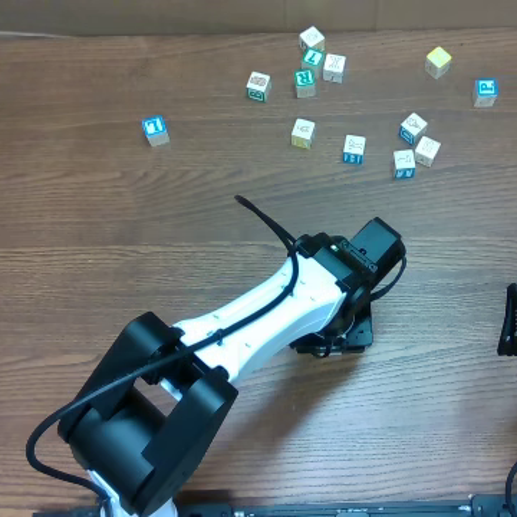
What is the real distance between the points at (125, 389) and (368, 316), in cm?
38.7
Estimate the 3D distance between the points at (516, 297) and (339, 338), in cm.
20.5
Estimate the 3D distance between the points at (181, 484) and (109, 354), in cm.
12.0
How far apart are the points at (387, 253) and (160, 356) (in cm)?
30.3
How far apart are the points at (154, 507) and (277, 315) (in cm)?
17.0
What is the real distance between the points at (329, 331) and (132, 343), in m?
0.317
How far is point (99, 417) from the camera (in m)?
0.469
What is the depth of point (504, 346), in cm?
72.5
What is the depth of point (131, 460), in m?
0.458
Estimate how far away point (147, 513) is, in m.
0.470
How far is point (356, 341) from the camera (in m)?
0.781
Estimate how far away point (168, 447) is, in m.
0.447
